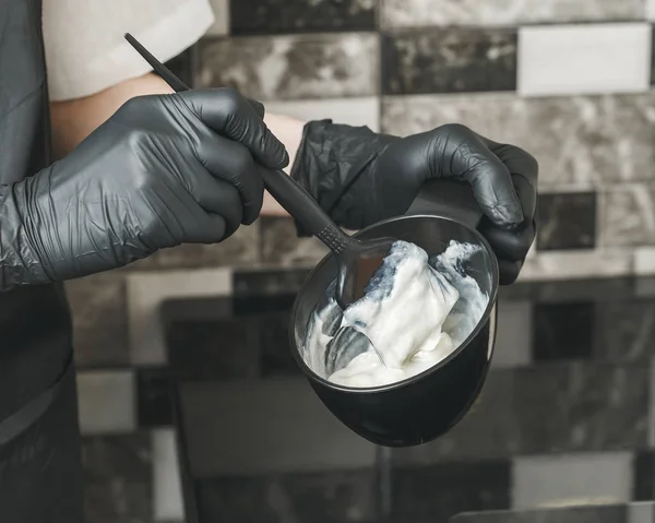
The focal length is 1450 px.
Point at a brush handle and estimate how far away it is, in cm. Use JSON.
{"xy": [273, 177], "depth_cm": 80.1}
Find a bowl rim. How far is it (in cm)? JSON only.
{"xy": [432, 367], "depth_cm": 75.7}
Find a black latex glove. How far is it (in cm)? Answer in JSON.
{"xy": [414, 162], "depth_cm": 90.4}
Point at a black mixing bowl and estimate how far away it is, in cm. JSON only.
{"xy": [427, 388], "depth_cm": 75.9}
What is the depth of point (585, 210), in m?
1.182
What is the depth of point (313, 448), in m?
0.910
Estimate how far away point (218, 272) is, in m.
1.159
